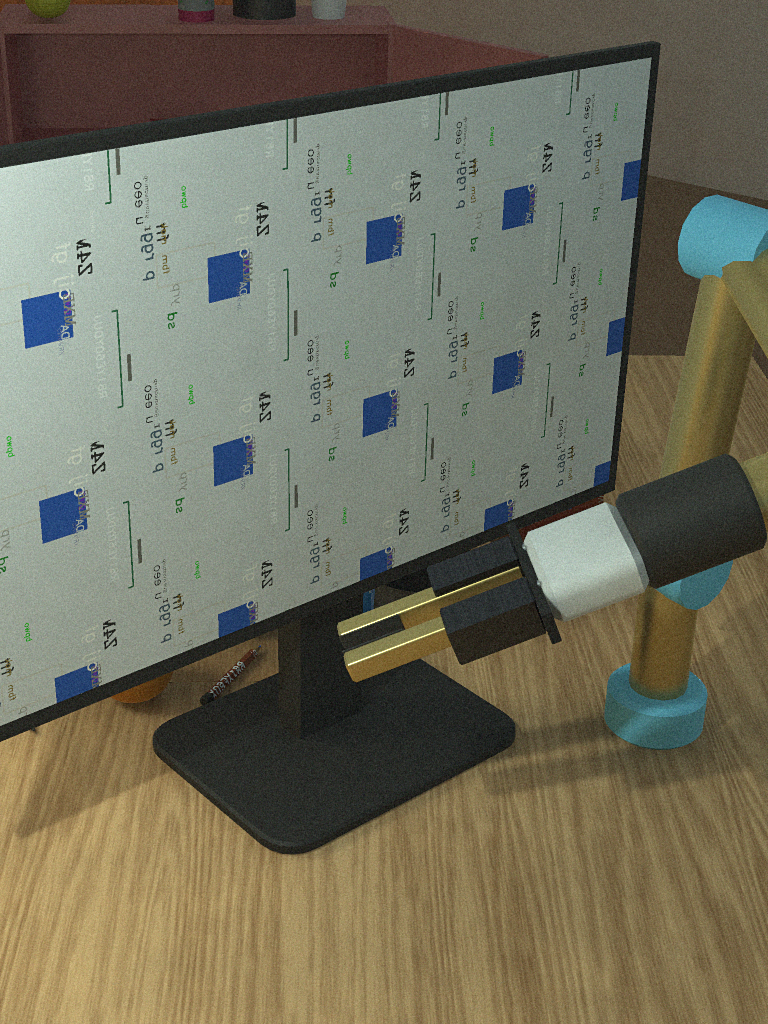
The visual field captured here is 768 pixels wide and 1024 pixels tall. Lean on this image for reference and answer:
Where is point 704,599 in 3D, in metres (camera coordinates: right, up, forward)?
(0.218, -0.060, 1.054)

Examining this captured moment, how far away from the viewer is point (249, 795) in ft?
3.371

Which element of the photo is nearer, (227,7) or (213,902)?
(213,902)

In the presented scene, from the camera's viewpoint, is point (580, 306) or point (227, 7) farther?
point (227, 7)

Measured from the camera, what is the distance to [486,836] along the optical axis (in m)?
1.011

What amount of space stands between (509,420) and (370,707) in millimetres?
230

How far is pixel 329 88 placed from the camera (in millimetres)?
2366

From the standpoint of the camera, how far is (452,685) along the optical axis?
114.9 centimetres

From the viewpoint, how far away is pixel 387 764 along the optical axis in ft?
3.482

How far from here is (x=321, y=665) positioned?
1.069 metres

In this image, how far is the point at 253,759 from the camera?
1063 millimetres

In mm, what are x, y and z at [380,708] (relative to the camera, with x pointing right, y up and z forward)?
(-3, -142, 1120)

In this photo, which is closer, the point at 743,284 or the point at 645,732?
the point at 743,284

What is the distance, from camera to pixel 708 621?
49.53 inches

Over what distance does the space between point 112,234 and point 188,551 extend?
209mm

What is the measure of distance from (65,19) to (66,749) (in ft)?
4.569

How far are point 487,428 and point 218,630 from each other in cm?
24.2
